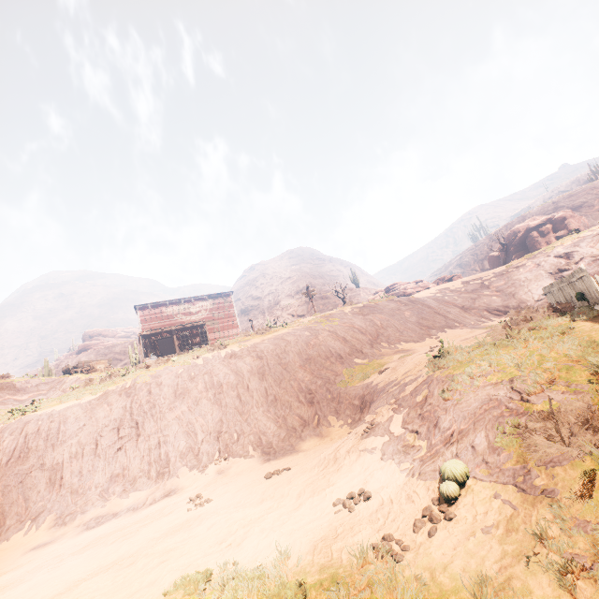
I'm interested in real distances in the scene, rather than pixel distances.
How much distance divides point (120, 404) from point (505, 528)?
1545 centimetres

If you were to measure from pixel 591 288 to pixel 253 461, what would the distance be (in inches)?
448

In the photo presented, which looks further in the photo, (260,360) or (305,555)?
(260,360)

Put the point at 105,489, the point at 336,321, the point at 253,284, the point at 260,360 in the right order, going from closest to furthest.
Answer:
1. the point at 105,489
2. the point at 260,360
3. the point at 336,321
4. the point at 253,284

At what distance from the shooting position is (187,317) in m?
32.8

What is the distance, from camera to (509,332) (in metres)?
6.63

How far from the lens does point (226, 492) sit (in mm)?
8727

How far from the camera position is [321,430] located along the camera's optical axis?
1252 centimetres

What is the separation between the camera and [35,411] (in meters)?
15.4

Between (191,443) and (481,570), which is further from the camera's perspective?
(191,443)

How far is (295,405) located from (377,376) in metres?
4.08

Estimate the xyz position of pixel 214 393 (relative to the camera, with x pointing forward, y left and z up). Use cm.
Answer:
(1474, 417, -463)

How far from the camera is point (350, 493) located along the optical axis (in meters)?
5.65

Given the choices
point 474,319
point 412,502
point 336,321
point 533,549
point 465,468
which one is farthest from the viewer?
point 474,319

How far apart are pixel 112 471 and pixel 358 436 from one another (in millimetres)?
10590

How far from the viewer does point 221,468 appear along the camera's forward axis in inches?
446

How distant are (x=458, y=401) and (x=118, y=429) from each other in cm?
1397

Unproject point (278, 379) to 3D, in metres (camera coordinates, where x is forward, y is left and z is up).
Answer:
(15.52, 1.09, -4.15)

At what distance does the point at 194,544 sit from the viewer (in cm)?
590

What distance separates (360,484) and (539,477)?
3400 millimetres

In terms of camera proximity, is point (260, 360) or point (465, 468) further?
point (260, 360)

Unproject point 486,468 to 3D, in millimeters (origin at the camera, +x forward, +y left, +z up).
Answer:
(4188, -2611, -2362)

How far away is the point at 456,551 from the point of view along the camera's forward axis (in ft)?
11.0
